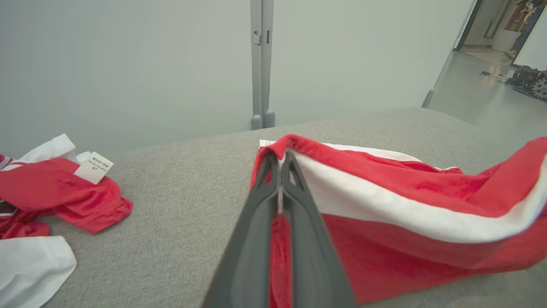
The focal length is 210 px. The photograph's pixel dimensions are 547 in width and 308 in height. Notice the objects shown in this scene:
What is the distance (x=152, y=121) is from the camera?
58.2 cm

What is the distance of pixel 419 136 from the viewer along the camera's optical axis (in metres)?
0.408

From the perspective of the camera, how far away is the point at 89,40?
1.417 feet

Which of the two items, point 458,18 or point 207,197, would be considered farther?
point 458,18

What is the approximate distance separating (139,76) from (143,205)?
0.407m

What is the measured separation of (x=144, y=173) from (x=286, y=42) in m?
0.531

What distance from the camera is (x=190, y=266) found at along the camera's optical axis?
187mm

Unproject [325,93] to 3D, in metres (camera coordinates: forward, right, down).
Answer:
(0.785, 0.195, -0.205)

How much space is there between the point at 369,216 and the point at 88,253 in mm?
249

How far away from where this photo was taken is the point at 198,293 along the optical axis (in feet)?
0.561

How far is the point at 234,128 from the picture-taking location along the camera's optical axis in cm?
69.8

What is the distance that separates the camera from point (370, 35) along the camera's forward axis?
2.364 ft

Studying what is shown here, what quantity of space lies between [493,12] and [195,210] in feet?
17.044

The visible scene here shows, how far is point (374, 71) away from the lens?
82.0 cm

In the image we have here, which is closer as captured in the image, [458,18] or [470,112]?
[458,18]

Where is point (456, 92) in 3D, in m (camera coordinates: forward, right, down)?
(1.886, 1.701, -0.515)

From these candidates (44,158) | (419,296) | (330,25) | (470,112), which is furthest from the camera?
(470,112)

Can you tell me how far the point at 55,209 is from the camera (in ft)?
0.657

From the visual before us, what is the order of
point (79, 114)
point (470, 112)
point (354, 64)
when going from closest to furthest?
point (79, 114) → point (354, 64) → point (470, 112)

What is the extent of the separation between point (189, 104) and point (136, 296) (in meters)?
0.512

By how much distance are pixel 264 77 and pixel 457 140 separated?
1.677 feet

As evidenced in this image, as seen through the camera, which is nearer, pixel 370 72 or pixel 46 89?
pixel 46 89

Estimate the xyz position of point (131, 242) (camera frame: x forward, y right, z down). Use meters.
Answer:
(0.201, -0.140, 0.094)
